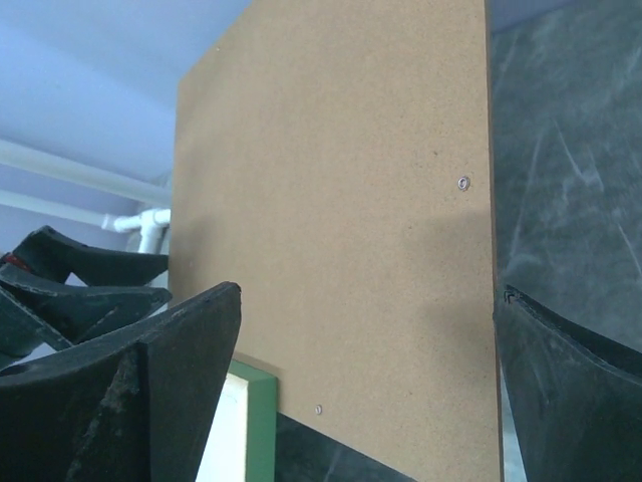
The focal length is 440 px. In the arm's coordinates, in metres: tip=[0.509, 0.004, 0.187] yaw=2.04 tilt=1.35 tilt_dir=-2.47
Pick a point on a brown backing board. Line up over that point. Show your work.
Brown backing board: pixel (335, 136)
Spot straight below the gripper: (432, 313)
Gap right in the picture: about -0.047 m
Gap up in the picture: about 0.101 m
Picture right, in the arm's axes = (cos(yaw), sin(yaw)) = (cos(2.04), sin(2.04)) = (-0.452, 0.892)
Picture up, in the arm's axes = (-sin(yaw), cos(yaw)) = (-0.892, -0.452)
Move = gap right * picture right + gap up * picture up = -0.047 * (-0.452, 0.892) + 0.101 * (-0.892, -0.452) = (-0.069, -0.088) m
Goal = tip + move = (0.509, 0.004) + (-0.069, -0.088) = (0.440, -0.084) m
Length of the move = sqrt((-0.069)^2 + (-0.088)^2) = 0.112 m
Lined up already (within 0.02 m)? 0.112 >= 0.02, so no
